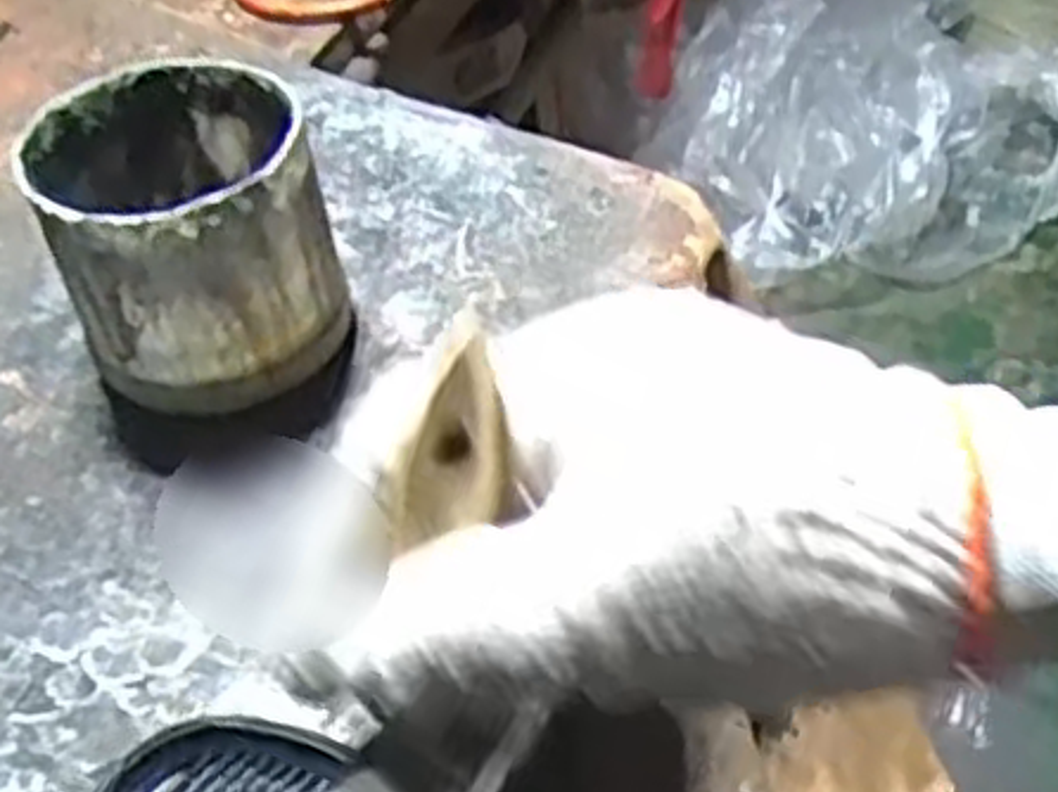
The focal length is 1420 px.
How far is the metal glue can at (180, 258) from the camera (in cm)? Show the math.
Endpoints: (136, 64), (250, 409)
Real size ≈ 12.3 cm
Size in the image = √((250 − 136)² + (409 − 64)²) = 363 px
Distance = focal length × real size / size in the image = 1420 × 12.3 / 363 = 48.1 cm
